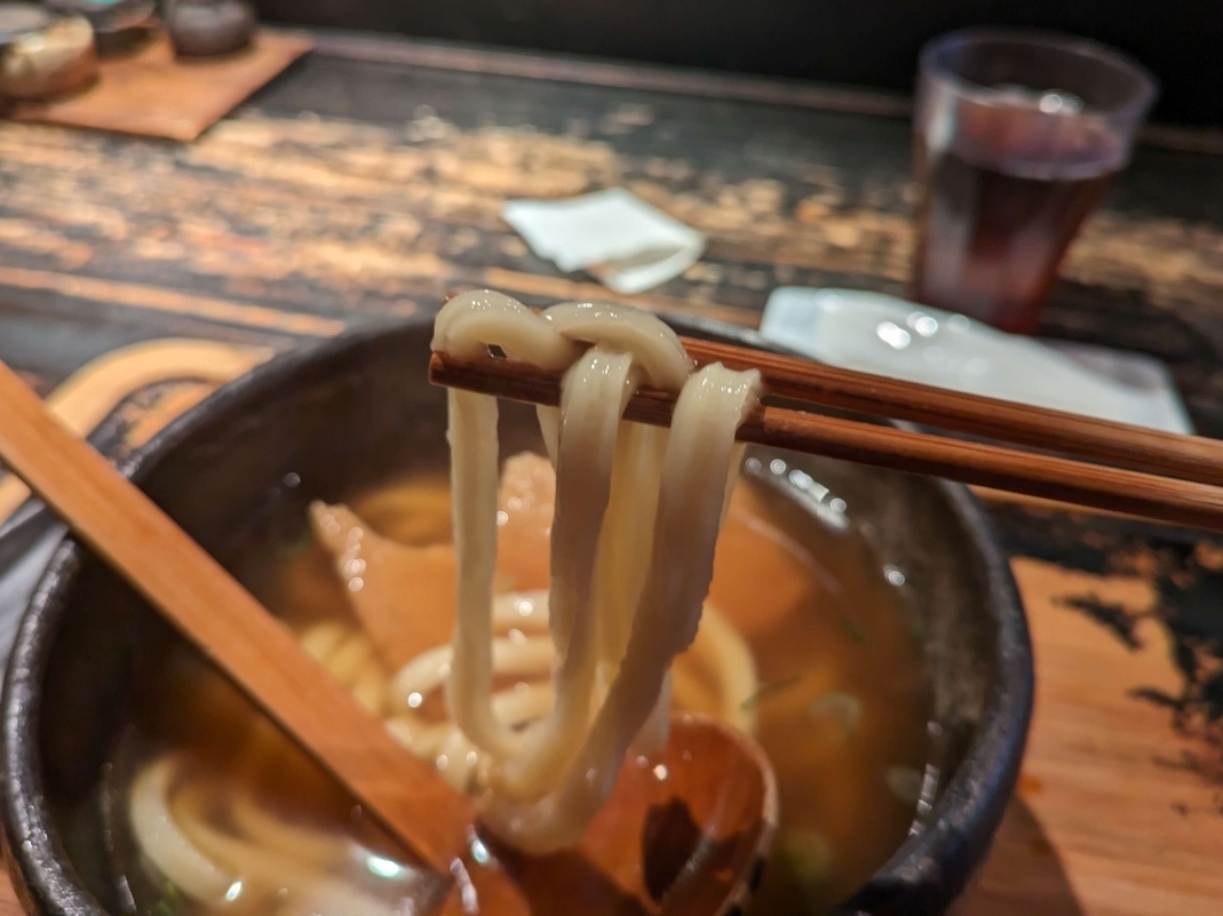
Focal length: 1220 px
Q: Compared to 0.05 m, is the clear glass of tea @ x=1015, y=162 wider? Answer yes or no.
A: Yes
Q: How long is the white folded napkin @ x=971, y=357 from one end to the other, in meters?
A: 0.144 m
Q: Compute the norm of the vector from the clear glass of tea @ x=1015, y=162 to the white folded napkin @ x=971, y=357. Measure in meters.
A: 0.077 m
